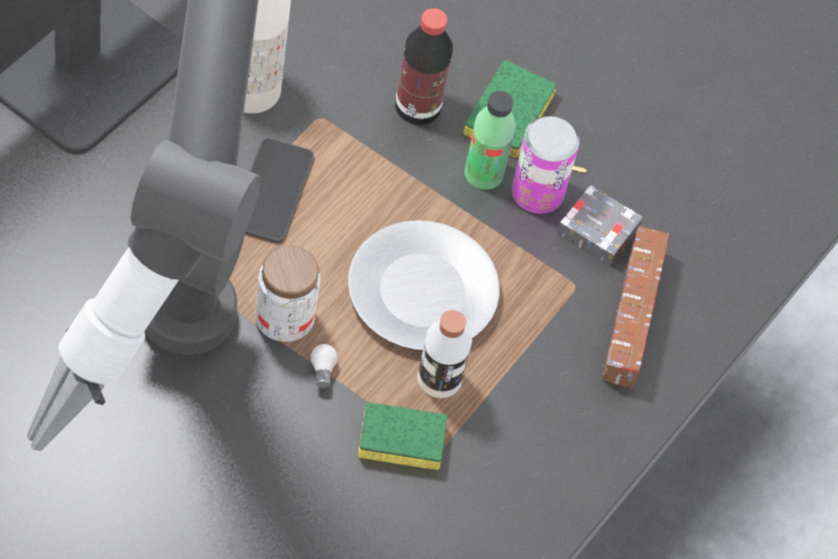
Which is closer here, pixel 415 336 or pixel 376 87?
pixel 415 336

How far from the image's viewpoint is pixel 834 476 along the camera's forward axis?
384.3 centimetres

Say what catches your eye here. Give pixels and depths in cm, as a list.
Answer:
- bottle (491, 142): 311.9 cm
- sponge (402, 436): 297.8 cm

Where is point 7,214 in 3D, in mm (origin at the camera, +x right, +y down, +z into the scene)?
(-493, -78, 3108)

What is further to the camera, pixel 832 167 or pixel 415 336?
pixel 832 167

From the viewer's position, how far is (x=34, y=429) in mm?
2542

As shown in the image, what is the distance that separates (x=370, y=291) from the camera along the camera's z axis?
3094mm

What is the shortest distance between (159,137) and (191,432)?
0.413 meters

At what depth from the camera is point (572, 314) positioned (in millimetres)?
3121

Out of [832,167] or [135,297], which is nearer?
[135,297]

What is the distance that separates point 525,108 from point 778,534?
0.885 m

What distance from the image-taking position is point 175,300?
297.8 cm

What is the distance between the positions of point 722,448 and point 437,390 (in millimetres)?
934

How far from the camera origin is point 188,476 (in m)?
2.949

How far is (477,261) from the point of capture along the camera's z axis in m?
3.129

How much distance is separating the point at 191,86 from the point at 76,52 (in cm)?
78.7

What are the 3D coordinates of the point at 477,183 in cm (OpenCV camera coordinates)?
(7.1, -11.8, 319.7)

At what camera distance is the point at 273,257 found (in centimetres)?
298.6
